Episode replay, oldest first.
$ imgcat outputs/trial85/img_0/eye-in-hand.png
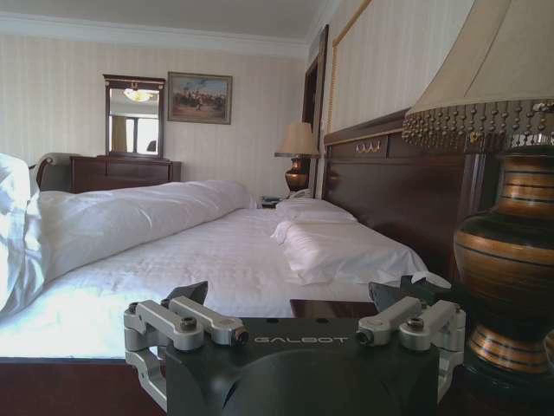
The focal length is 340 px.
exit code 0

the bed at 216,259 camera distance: 125 cm.
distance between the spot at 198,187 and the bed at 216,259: 84 cm.
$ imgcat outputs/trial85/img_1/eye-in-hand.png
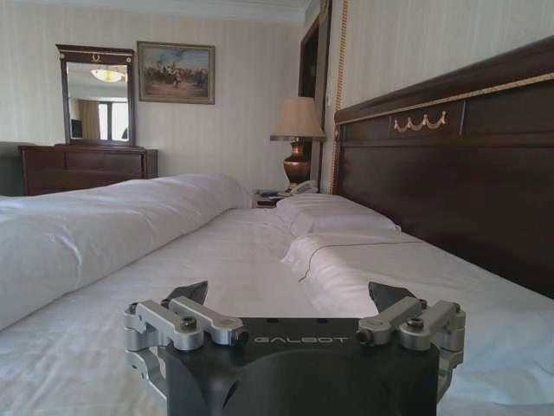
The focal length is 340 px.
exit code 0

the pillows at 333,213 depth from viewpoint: 144 cm.
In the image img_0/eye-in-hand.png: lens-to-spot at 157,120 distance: 430 cm.
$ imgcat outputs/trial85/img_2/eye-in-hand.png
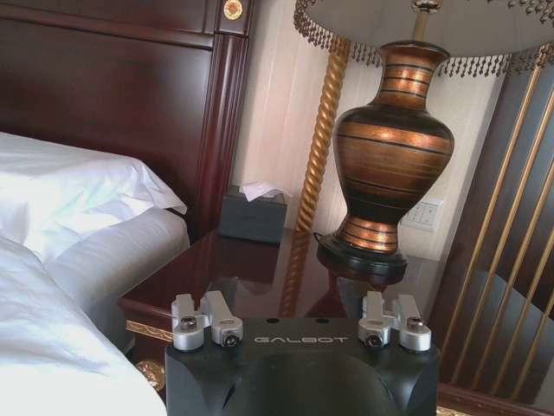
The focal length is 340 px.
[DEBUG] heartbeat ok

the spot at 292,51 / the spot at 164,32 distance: 34 cm.
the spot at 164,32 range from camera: 87 cm.
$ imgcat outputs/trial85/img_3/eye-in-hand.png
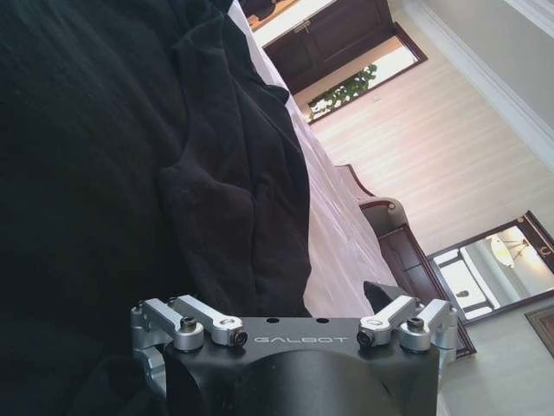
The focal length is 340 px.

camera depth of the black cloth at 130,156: 19 cm.
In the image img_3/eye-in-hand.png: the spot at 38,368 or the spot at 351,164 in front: The spot at 38,368.
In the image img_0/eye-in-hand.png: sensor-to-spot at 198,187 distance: 200 cm.
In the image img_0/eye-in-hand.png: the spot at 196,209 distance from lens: 184 cm.
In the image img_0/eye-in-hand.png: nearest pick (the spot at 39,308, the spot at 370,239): The spot at 39,308.
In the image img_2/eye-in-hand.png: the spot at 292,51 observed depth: 93 cm.
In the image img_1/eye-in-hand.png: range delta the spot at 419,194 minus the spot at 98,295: 42 cm.
